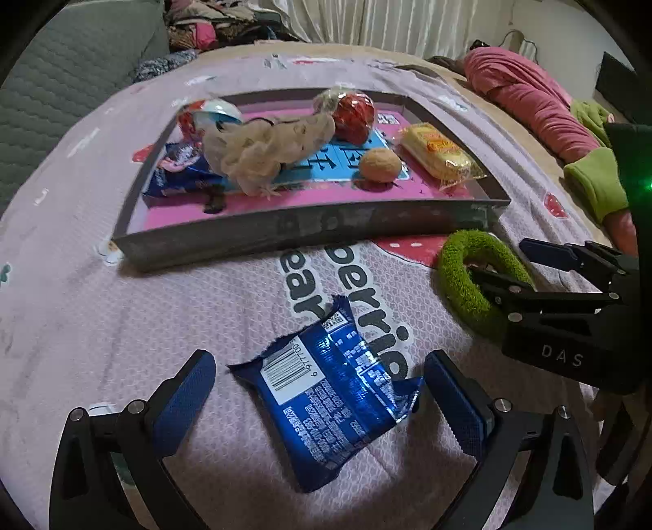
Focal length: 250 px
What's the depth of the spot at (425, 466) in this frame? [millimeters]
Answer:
approximately 86 mm
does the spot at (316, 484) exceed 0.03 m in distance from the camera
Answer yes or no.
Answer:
yes
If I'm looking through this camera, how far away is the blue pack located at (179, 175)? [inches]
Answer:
approximately 6.3 in
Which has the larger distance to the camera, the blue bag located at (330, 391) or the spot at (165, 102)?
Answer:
the spot at (165, 102)
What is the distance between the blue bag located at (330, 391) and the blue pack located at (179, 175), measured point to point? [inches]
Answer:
approximately 7.2 in
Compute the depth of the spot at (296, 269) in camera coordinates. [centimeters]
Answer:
approximately 15.2 cm
